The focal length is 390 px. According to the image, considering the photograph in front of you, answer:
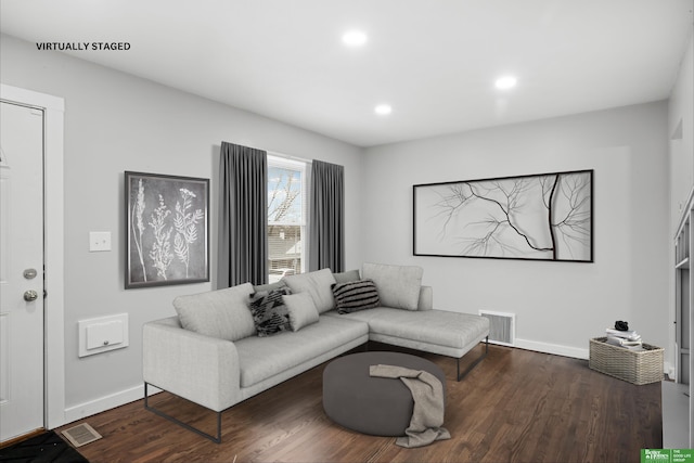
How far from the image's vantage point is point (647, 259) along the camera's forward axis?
3.75 m

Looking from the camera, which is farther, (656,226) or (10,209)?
(656,226)

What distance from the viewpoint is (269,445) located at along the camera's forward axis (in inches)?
93.3

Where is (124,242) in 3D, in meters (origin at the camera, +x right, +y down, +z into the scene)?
(-1.75, 0.08, 3.03)

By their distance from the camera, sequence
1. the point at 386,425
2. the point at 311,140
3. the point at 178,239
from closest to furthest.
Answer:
the point at 386,425 < the point at 178,239 < the point at 311,140

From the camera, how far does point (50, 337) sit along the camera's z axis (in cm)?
263

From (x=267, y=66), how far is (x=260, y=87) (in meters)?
0.44

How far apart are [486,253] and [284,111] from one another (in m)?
2.86

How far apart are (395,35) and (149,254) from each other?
8.19 ft

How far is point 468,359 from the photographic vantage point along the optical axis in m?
4.01

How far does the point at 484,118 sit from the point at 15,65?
4.08 metres

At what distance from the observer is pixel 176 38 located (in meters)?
2.51

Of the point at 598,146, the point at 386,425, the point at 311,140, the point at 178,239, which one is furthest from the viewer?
the point at 311,140

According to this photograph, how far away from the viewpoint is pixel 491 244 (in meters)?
4.63

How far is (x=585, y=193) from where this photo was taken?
13.3 ft

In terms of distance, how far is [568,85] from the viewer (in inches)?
130

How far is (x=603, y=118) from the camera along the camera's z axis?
398 centimetres

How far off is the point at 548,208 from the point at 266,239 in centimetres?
311

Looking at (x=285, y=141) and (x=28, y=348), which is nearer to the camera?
(x=28, y=348)

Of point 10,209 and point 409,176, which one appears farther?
point 409,176

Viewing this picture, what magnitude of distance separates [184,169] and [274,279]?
1.65 m

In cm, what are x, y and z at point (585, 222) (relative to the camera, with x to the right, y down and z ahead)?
(250, -9, 406)

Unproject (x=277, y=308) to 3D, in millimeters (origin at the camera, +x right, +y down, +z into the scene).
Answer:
(-594, 654, 3283)
